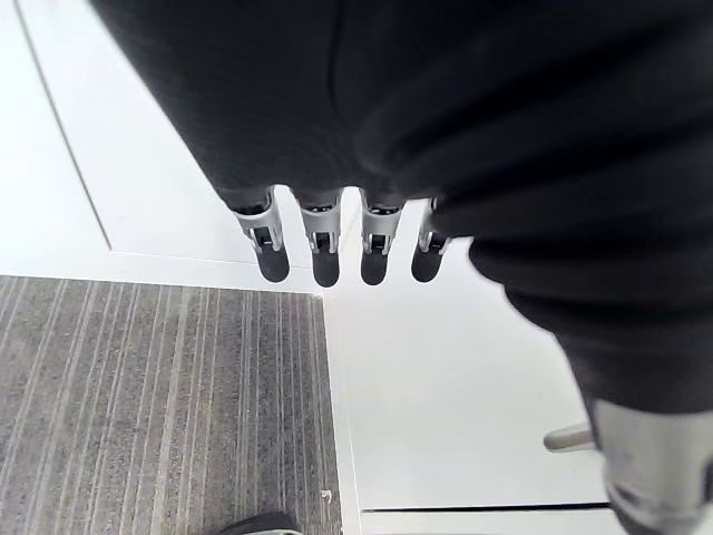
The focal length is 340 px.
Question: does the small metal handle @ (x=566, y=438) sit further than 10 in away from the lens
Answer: No.

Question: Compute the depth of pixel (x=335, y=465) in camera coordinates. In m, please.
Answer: Maybe 0.566 m.

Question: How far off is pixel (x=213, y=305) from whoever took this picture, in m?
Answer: I'd say 0.645 m.

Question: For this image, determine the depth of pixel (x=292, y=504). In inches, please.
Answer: Its depth is about 20.5 in.

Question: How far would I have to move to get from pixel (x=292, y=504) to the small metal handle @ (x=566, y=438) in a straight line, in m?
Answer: Around 0.480 m.

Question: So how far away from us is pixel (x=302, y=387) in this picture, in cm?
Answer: 61.5 cm, roughly.

